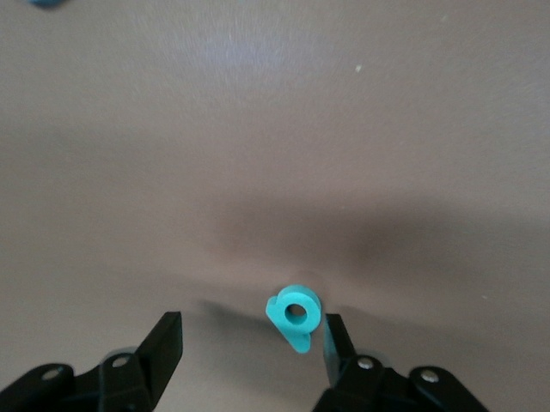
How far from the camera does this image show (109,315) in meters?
0.188

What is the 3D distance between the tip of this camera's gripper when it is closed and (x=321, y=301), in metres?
0.037

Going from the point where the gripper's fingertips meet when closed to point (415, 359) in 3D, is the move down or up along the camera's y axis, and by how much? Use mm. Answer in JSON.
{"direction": "down", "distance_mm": 20}

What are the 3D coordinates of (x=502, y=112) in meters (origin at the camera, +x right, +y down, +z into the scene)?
(0.098, -0.042, 0.144)

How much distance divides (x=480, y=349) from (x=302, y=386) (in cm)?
9.5

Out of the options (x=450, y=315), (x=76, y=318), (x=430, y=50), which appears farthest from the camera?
(x=76, y=318)

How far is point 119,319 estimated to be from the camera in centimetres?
18.8

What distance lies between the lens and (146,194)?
17.1cm

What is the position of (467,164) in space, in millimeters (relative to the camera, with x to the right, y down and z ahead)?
(86, -20, 150)

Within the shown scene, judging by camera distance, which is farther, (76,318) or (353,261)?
(76,318)

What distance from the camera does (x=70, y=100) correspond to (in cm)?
16.6

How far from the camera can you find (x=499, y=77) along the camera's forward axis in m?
0.141

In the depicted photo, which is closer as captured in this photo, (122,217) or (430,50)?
(430,50)

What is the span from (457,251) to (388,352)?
63 millimetres

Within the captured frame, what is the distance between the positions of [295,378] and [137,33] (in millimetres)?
194

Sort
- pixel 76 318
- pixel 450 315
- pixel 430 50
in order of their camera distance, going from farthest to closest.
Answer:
pixel 76 318, pixel 450 315, pixel 430 50

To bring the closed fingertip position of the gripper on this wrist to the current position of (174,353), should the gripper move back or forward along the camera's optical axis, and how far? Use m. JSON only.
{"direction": "back", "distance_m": 0.019}

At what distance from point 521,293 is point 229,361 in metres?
0.153

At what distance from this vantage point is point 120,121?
0.165 meters

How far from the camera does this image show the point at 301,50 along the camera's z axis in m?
0.149

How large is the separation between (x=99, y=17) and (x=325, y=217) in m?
0.144

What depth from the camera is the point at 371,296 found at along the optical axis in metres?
0.168

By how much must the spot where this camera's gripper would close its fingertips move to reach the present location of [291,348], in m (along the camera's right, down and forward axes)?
(0.019, 0.016, 0.015)

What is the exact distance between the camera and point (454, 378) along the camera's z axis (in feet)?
0.337

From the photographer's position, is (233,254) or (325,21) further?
(233,254)

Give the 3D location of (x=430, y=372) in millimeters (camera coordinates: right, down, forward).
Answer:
(48, 52, 103)

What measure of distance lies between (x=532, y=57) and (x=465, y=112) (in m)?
0.033
